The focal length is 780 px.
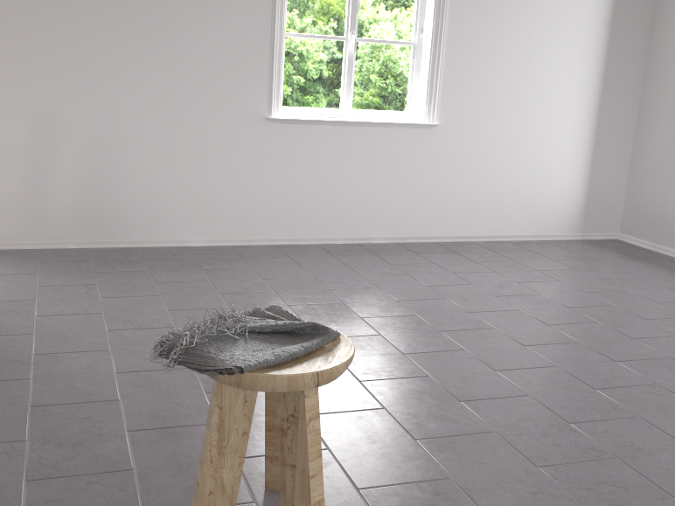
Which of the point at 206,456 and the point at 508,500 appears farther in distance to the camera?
the point at 508,500

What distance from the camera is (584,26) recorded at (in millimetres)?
5728

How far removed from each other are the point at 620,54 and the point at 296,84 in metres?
2.49

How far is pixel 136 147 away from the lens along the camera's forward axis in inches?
191

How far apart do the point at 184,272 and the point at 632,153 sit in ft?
12.1

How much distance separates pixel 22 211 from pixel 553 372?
128 inches

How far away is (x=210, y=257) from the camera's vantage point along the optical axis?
4.84 metres

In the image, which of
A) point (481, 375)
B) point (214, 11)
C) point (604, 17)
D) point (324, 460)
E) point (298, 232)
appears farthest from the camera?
point (604, 17)

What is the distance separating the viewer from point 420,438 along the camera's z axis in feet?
8.51

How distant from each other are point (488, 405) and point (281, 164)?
2.73m

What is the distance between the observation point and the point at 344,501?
2.18 meters

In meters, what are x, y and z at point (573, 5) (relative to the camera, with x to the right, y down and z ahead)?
(1.69, -1.78, 5.66)

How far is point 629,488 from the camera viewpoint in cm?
236

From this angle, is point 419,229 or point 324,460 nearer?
point 324,460

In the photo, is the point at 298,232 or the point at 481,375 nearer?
the point at 481,375

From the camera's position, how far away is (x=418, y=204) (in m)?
5.61

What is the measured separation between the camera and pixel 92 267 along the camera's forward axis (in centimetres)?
442

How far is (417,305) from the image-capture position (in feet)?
13.5

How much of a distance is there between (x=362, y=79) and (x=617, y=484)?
3696 mm

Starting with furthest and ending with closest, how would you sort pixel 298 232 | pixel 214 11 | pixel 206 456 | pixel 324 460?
pixel 298 232 → pixel 214 11 → pixel 324 460 → pixel 206 456

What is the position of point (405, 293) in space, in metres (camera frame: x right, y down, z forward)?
(0.38, 0.22, 4.32)

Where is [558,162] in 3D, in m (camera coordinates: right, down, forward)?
(1.67, -0.69, 5.93)

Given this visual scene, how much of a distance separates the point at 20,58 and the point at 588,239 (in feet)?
14.1
